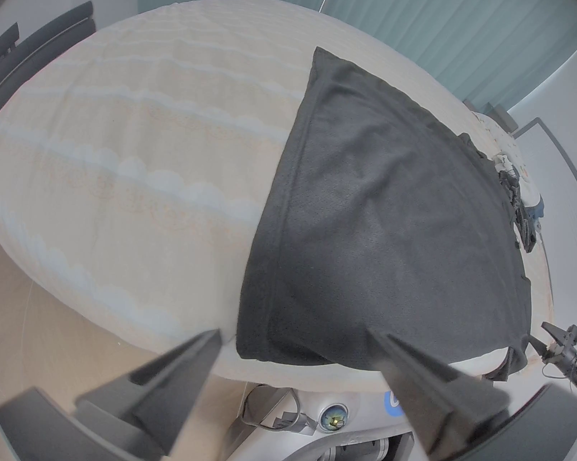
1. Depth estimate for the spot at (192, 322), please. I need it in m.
Roughly 0.09 m
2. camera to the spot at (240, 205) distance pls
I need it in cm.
Roughly 11 cm
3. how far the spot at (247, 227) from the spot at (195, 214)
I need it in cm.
Roughly 3 cm
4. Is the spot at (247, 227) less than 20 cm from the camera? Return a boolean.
True
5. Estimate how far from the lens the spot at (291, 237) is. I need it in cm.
Roughly 11 cm
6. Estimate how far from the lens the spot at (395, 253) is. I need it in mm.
Roughly 130 mm
